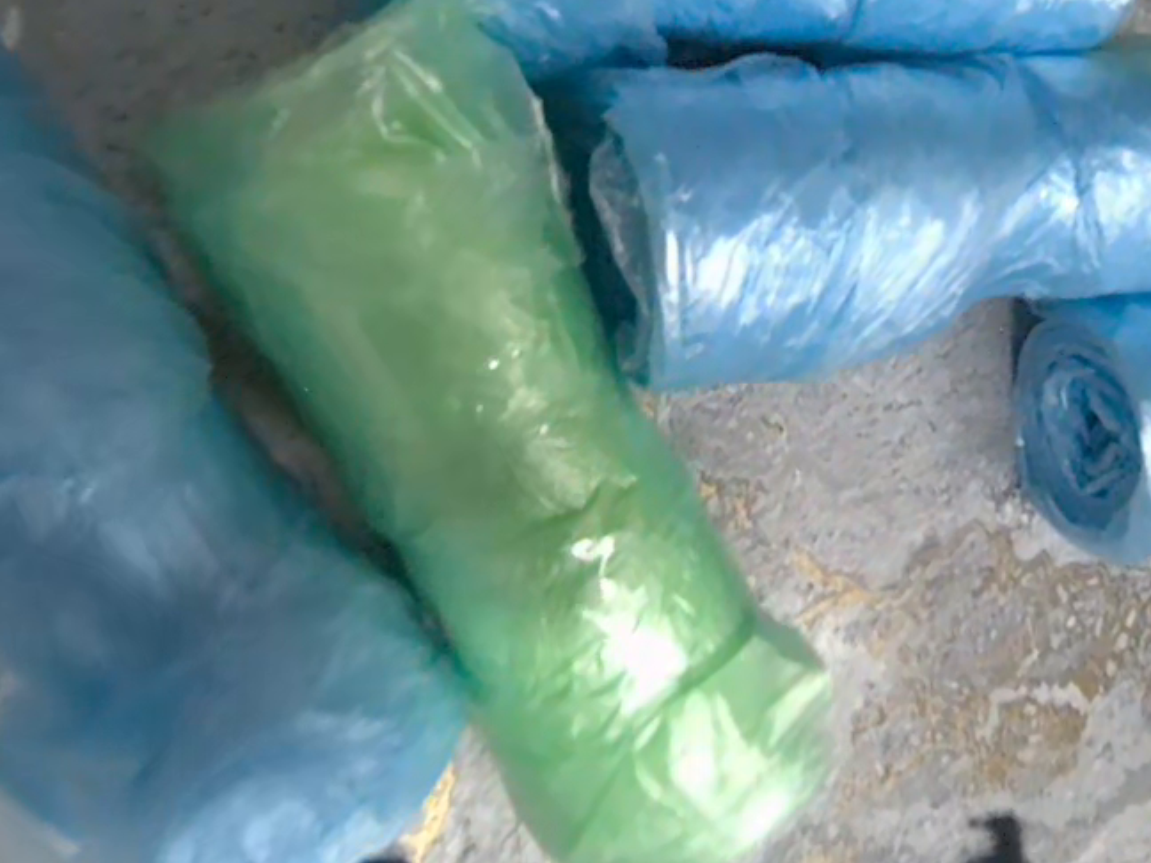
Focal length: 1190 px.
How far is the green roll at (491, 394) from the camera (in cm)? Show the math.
Real span: about 10.5 cm
Endpoints: (297, 62), (758, 848)
Span in pixels = sqrt((758 - 297)^2 + (848 - 62)^2) = 911 px
Distance from the camera = focal length * real span / span in pixels = 1190 * 10.5 / 911 = 13.7 cm
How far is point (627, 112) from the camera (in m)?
0.137
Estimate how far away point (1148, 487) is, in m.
0.171
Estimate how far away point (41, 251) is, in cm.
11.5
